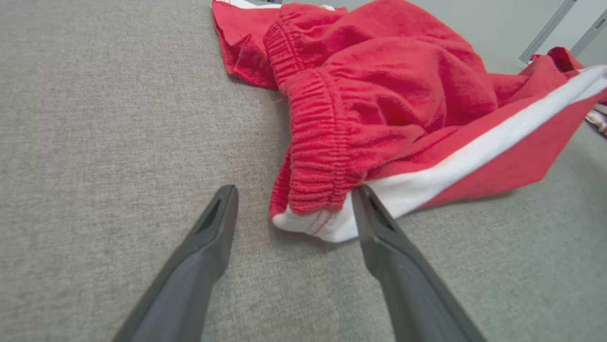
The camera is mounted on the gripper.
[request] Which is at less depth: the spot at pixel x=322, y=62 or the spot at pixel x=348, y=102?
Options: the spot at pixel x=322, y=62 | the spot at pixel x=348, y=102
[reply] the spot at pixel x=348, y=102
[request] The spot at pixel x=43, y=280 or the spot at pixel x=580, y=203, which one's closer?
Options: the spot at pixel x=43, y=280 | the spot at pixel x=580, y=203
[reply] the spot at pixel x=43, y=280
[request] At what distance from the camera does the spot at pixel x=16, y=214 appear?
Options: 9.5 cm | 15.5 cm
[reply] 9.5 cm
[request] What's the distance between the spot at pixel x=348, y=102 and the spot at pixel x=43, y=280?
Options: 5.2 cm | 25.1 cm | 11.5 cm | 55.1 cm
[reply] 11.5 cm
[request] Work out how far the spot at pixel x=76, y=214 is from the camera's viewpoint.
Options: 7.1 cm | 5.0 cm | 3.5 cm | 10.1 cm
[reply] 10.1 cm
[request] Distance of the spot at pixel x=147, y=200 from the lens?
Options: 11.3 cm | 18.9 cm
[reply] 11.3 cm
